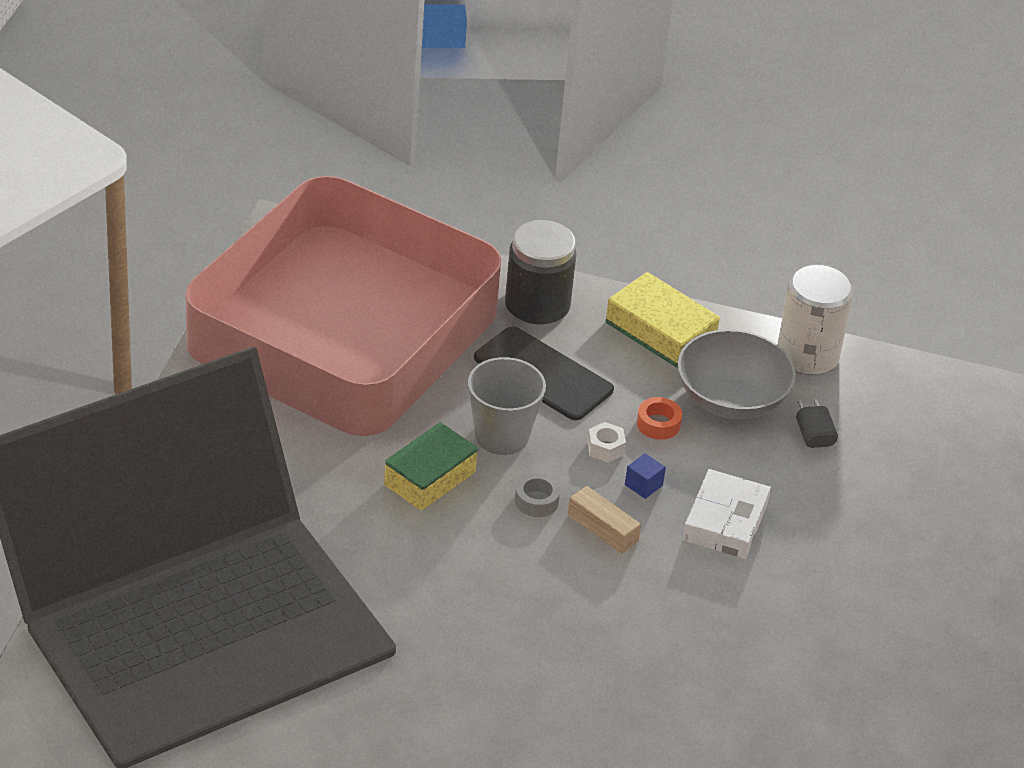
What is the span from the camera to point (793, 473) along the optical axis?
2893 millimetres

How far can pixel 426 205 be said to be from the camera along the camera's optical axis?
4488mm

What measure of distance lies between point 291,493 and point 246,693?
260 millimetres

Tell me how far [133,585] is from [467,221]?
6.136 feet

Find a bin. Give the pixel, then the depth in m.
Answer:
(345, 302), 3.047 m

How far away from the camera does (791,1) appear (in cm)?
502.8

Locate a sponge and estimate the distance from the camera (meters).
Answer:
(658, 317), 3.014 meters

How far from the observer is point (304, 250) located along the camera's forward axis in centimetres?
311.1

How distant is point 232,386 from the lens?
271.3cm

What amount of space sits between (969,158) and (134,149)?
4.876 ft

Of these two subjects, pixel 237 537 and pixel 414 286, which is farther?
pixel 414 286

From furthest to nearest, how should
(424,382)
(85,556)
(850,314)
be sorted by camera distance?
(850,314), (424,382), (85,556)

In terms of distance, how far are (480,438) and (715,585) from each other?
31.6cm

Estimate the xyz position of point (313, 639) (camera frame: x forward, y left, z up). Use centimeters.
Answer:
(264.8, 20.1, -25.9)

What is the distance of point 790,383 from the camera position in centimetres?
294.5

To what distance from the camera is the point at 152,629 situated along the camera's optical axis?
2641 millimetres

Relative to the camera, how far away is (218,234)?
439.1 cm

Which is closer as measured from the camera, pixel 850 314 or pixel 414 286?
pixel 414 286

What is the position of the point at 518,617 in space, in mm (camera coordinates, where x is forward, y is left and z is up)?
(2706, -7, -242)
